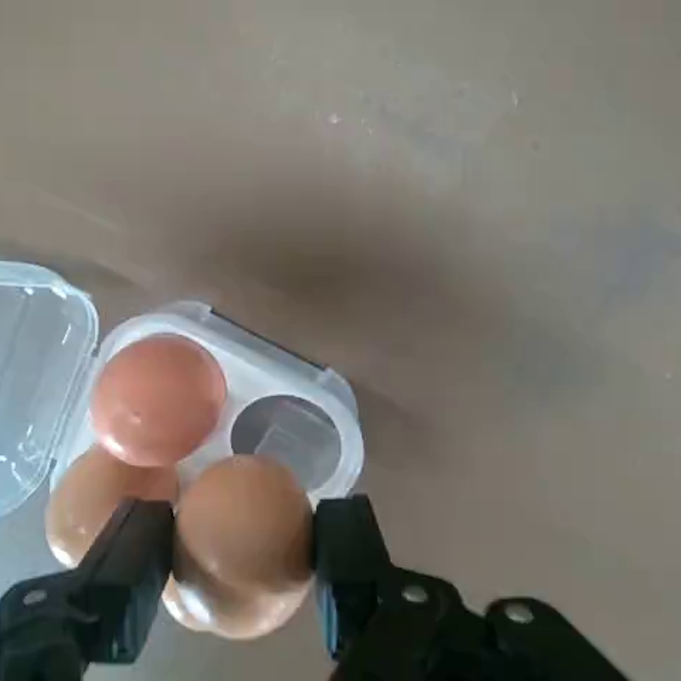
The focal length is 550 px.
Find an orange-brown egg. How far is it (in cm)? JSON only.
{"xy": [158, 397], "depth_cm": 17.5}
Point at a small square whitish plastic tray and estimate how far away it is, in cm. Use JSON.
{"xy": [291, 412], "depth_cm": 22.7}
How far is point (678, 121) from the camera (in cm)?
18.0
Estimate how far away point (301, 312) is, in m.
0.216
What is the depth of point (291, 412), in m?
0.227
